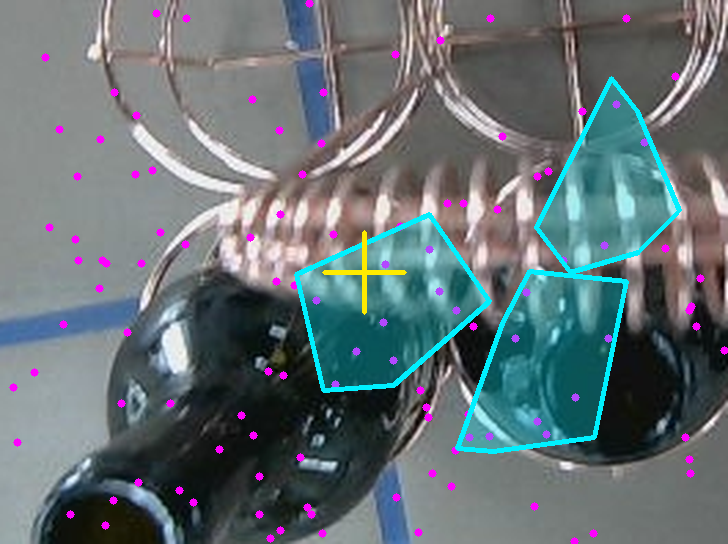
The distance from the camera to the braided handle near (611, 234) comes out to 13.8 centimeters.
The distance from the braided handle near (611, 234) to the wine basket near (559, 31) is 32.3 centimeters.
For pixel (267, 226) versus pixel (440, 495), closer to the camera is pixel (267, 226).
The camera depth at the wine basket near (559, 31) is 44.7 centimeters.
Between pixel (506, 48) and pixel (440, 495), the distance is 16.8 centimeters.
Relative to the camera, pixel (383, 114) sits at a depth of 46.0 centimeters.
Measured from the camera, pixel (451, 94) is 45.5 centimeters away.
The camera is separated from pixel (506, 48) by 45.3 centimeters.
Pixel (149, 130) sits 48.2 centimeters from the camera.
